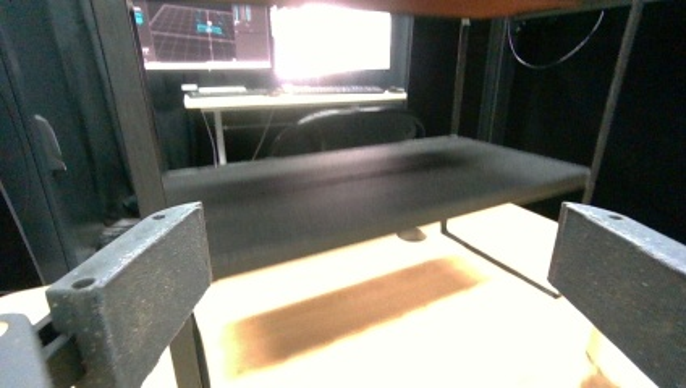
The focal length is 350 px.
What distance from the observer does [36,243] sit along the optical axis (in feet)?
4.196

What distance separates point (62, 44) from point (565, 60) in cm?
225.8

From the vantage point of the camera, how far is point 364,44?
206.6 cm

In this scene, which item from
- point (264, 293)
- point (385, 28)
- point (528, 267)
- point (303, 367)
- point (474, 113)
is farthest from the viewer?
point (385, 28)

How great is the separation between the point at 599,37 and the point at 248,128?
1.657 metres

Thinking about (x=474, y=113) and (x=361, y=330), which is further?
(x=474, y=113)

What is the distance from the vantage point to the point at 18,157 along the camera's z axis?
121.8cm

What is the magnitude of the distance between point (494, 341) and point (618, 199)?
3.802 ft

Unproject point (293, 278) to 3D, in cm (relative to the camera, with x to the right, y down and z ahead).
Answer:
(-4.5, 7.7, 32.2)

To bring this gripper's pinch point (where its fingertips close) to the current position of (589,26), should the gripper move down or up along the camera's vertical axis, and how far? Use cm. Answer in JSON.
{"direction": "up", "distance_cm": 56.5}

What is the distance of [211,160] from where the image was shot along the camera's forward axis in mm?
2171

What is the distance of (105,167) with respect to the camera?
1.964 meters

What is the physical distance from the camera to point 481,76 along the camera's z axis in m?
1.514

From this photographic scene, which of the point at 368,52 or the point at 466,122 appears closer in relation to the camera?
the point at 466,122

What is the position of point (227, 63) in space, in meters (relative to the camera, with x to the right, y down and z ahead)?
(-0.625, -0.706, 1.889)

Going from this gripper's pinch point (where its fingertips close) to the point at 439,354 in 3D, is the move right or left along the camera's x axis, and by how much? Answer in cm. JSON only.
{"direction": "right", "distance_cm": 5.7}

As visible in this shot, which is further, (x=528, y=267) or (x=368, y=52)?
(x=368, y=52)

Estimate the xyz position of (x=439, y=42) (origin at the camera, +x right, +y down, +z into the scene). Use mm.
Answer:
(484, -766, 1765)

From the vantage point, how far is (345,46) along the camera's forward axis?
204.6 cm

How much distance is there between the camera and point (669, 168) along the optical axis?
0.991 meters

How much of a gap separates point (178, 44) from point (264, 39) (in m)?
0.447

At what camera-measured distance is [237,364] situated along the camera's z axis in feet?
0.754

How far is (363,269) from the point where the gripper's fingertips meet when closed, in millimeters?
236

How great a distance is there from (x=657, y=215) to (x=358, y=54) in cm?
161.4

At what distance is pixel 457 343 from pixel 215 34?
1.973 m

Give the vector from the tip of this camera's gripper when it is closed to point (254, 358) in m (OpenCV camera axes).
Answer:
(-0.069, 0.102, 0.122)

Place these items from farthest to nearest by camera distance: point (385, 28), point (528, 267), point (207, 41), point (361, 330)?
1. point (385, 28)
2. point (207, 41)
3. point (528, 267)
4. point (361, 330)
